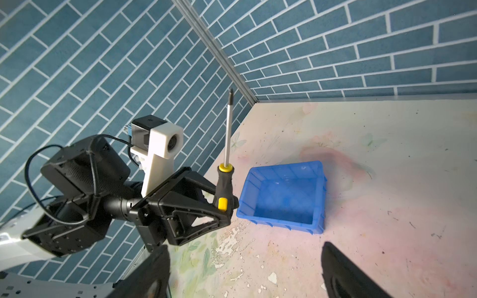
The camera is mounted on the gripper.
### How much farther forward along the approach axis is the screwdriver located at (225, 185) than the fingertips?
Roughly 10cm ahead of the tips.

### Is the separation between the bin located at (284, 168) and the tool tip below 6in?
no

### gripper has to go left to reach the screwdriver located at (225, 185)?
yes

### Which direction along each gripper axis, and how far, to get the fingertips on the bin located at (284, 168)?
The gripper should go 11cm right, 13cm down and 30cm forward.

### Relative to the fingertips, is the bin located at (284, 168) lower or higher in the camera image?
In the camera image, the bin located at (284, 168) appears higher than the fingertips.

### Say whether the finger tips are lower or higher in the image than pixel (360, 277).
In the image, the finger tips appear higher than pixel (360, 277).

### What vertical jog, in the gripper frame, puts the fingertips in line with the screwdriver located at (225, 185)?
Shift 4cm down.

